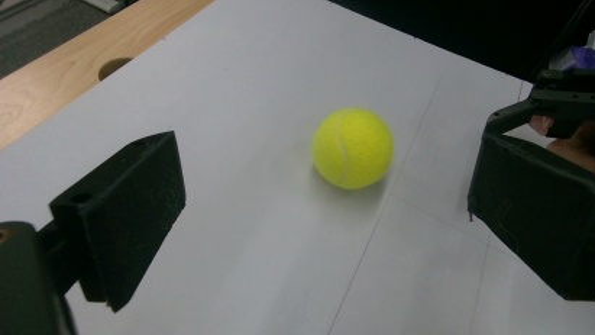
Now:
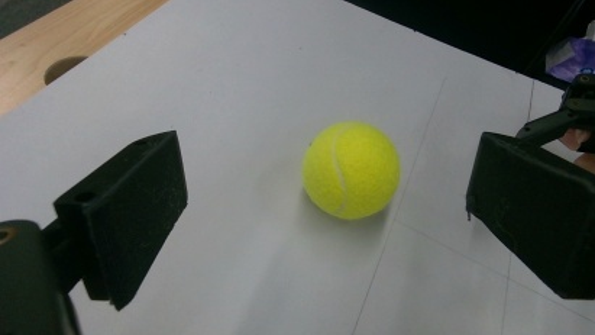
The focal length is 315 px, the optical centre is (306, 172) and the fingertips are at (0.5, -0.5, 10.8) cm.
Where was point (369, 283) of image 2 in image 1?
[366, 243]
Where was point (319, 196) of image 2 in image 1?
[325, 167]
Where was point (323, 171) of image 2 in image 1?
[328, 146]
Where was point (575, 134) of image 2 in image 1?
[542, 120]
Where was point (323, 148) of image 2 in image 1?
[329, 127]
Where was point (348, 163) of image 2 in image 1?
[349, 138]
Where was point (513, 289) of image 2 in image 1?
[491, 253]
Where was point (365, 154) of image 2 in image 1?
[363, 131]
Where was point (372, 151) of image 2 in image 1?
[369, 129]
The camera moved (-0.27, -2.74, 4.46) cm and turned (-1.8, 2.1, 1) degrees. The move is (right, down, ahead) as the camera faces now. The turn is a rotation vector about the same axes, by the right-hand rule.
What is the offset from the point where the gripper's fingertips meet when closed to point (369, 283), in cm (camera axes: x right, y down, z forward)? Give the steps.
Match in image 1: (366, 243)
Lens distortion: small
Without the rotation = (366, 243) rotated by (1.8, -2.1, -1) degrees = (355, 231)
Parallax in y = 231 - 283 = -52 px
Pixels from centre = 231 - 172 = 59 px
Depth = (focal length * move down - pixels from centre * move ahead) / parallax = (315 * (-2.74) - 59 * 4.46) / (-52) = (-863.1 - 263.14) / (-52) = -1126.24 / (-52) = 21.7 cm
Right of the camera = (x - centre x) * depth / focal length = (369 - 306) * 21.7 / 315 = 4.3 cm
Down from the camera = (y - centre y) * depth / focal length = (283 - 172) * 21.7 / 315 = 7.6 cm
Offset = (right, down, depth) - fingertips = (4.3, 7.6, 21.7) - (0.5, -0.5, 10.8) = (3.8, 8.1, 10.9) cm
If I closed now, would that point be between the fingertips? no
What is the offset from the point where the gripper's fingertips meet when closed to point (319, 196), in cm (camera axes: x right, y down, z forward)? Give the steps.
Match in image 1: (325, 167)
Lens distortion: small
Without the rotation = (325, 167) rotated by (1.8, -2.1, -1) degrees = (313, 157)
Parallax in y = 157 - 196 = -39 px
Pixels from centre = 157 - 172 = -15 px
Depth = (focal length * move down - pixels from centre * move ahead) / parallax = (315 * (-2.74) - (-15) * 4.46) / (-39) = (-863.1 - (-66.9)) / (-39) = -796.2 / (-39) = 20.4 cm
Right of the camera = (x - centre x) * depth / focal length = (319 - 306) * 20.4 / 315 = 0.8 cm
Down from the camera = (y - centre y) * depth / focal length = (196 - 172) * 20.4 / 315 = 1.6 cm
Offset = (right, down, depth) - fingertips = (0.8, 1.6, 20.4) - (0.5, -0.5, 10.8) = (0.3, 2.1, 9.6) cm
If I closed now, would that point be between the fingertips? no
